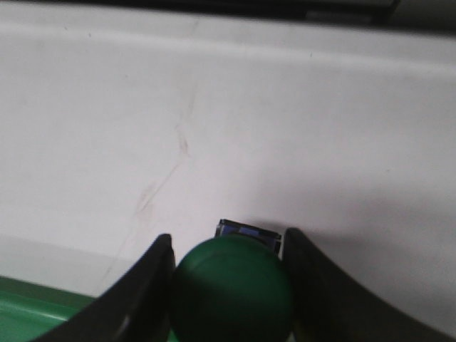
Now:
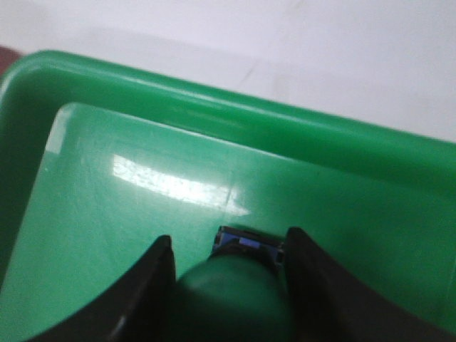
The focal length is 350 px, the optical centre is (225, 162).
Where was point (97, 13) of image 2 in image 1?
out of view
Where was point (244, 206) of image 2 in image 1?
out of view
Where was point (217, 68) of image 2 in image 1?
[79, 268]
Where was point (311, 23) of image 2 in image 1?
[156, 223]
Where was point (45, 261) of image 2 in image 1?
out of view
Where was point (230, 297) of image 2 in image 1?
moved
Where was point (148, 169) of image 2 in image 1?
out of view
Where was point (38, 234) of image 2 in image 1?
out of view
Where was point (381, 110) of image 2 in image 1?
hidden
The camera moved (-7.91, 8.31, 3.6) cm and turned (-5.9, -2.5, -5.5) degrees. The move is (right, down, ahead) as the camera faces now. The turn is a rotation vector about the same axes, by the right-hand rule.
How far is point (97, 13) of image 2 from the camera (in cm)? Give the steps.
In image 1: out of view, so can't triangulate
Estimated depth ≈ 20.0 cm
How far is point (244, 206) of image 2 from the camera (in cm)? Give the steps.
In image 1: out of view, so can't triangulate
Estimated depth ≈ 17.8 cm
